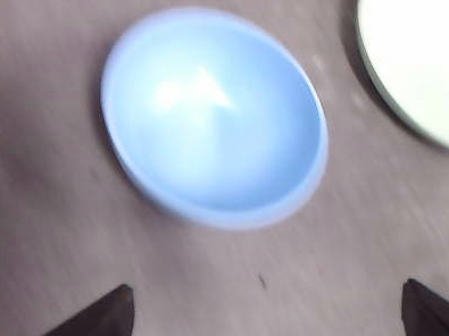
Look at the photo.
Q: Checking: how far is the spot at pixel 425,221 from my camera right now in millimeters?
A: Estimated at 399 millimeters.
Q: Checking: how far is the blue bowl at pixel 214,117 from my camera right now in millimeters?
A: Estimated at 367 millimeters.
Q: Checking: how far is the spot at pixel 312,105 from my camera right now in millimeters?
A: Estimated at 351 millimeters.
